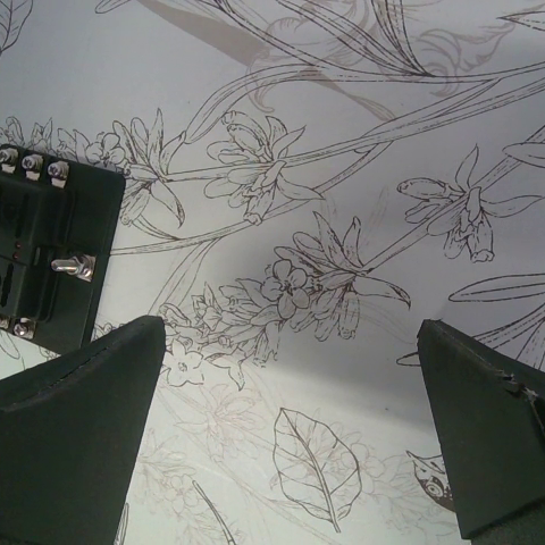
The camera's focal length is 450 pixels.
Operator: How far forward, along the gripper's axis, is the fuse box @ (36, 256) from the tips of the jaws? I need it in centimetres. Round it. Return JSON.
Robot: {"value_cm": 5}
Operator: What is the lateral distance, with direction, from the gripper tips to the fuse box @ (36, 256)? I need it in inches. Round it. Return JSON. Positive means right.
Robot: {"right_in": -4}
